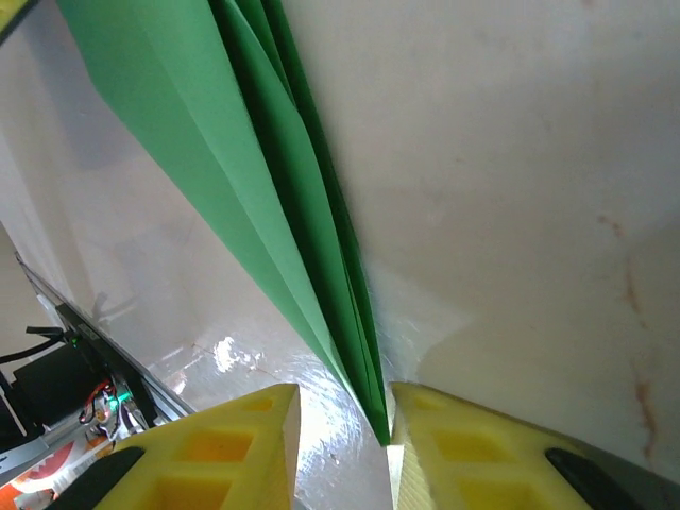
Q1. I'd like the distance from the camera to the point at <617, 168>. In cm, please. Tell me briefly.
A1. Close to 4.6 cm.

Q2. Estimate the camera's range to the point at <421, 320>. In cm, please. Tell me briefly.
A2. 7.9 cm from the camera.

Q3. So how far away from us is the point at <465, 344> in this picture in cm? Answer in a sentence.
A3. The point at <465, 344> sits about 7.4 cm away.

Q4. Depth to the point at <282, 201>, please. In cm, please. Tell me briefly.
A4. Maybe 8.7 cm.

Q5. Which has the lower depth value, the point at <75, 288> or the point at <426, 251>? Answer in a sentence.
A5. The point at <426, 251> is closer to the camera.

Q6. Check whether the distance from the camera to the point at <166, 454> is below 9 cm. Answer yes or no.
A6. Yes.

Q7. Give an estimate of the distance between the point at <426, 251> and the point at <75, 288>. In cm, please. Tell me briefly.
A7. 37.5 cm or so.

